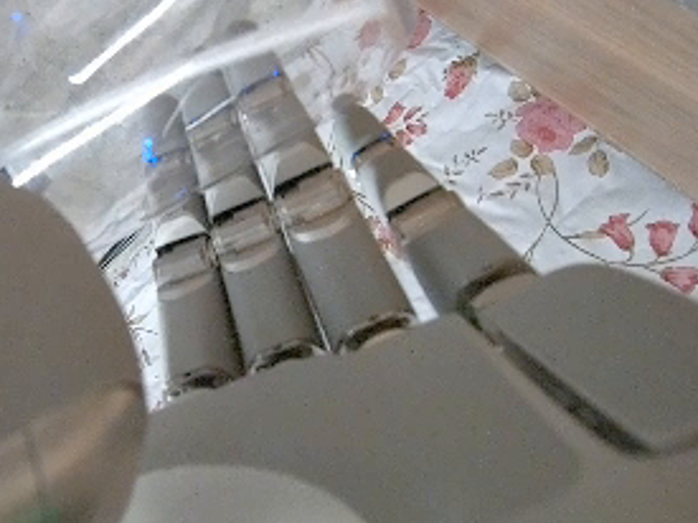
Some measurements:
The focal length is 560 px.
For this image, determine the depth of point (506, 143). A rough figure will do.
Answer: 596 mm
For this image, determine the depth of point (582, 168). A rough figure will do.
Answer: 551 mm
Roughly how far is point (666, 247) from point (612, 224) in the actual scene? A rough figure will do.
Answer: 39 mm
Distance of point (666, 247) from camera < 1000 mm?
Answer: Yes
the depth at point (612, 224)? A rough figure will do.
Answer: 526 mm
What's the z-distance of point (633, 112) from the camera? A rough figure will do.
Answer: 428 mm
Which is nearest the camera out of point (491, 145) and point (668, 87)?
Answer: Point (668, 87)
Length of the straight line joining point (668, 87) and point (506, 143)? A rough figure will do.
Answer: 242 mm
